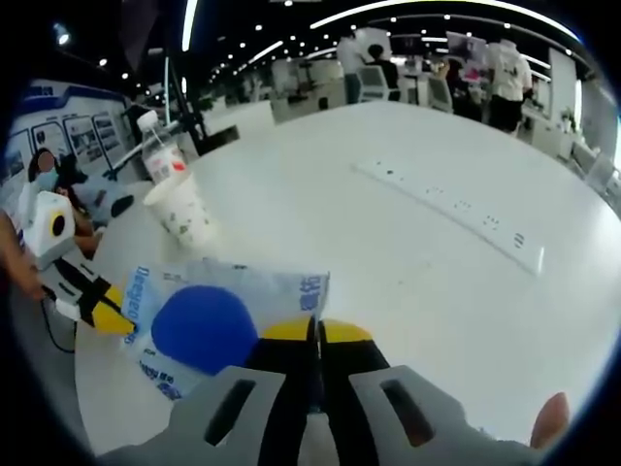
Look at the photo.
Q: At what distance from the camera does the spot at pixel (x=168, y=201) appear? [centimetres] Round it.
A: Close to 17 centimetres.
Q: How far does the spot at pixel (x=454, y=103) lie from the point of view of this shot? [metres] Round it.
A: Maybe 1.44 metres.
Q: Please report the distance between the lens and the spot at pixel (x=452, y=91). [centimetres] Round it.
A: Maybe 139 centimetres.
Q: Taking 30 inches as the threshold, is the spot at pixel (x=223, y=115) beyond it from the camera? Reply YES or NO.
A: YES
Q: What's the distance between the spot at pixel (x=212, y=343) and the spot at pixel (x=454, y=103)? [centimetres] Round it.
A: Best guess: 242 centimetres.
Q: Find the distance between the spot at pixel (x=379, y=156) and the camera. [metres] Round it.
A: Somewhere near 0.32 metres.
